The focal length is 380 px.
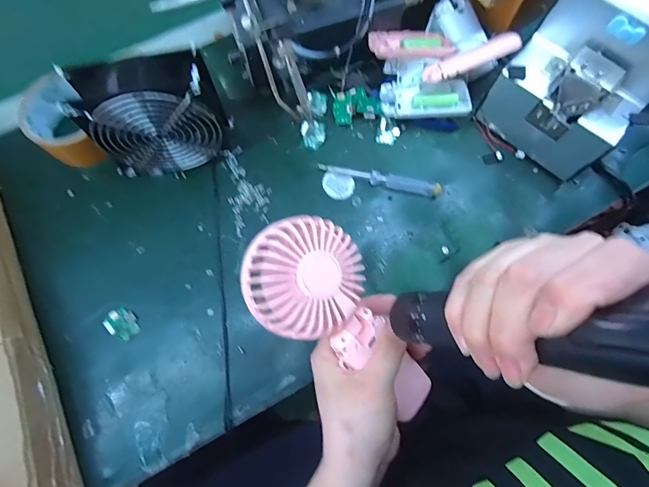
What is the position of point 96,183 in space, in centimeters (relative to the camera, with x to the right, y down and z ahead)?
(-25.3, -6.7, 42.5)

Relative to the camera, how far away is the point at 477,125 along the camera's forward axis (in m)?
0.43

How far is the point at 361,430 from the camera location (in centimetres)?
26.5

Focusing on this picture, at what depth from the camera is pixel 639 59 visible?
331 millimetres

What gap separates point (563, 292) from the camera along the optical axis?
0.479 feet

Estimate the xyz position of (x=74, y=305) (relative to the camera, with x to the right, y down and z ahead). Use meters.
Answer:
(-0.251, 0.062, 0.383)

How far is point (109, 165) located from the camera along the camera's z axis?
0.43 metres

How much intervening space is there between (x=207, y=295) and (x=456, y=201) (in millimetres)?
281

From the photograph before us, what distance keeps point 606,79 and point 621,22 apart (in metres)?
0.05

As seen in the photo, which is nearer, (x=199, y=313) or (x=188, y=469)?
(x=199, y=313)

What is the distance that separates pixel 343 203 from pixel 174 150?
0.18 m

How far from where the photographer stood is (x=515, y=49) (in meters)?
0.38

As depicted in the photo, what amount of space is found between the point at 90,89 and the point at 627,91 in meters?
0.48

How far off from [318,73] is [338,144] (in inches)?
3.84

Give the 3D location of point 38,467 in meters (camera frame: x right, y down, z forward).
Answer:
(-0.224, 0.176, 0.300)

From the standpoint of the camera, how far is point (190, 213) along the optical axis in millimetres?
413

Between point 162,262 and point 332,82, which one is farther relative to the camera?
point 332,82

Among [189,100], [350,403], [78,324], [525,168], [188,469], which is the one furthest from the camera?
[188,469]

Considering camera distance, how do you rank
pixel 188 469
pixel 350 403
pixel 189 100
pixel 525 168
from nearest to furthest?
pixel 350 403, pixel 189 100, pixel 525 168, pixel 188 469

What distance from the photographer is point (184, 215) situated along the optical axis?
413mm

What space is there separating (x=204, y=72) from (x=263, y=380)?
292mm

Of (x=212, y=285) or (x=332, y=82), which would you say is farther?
(x=332, y=82)

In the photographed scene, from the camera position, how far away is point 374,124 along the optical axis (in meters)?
0.44
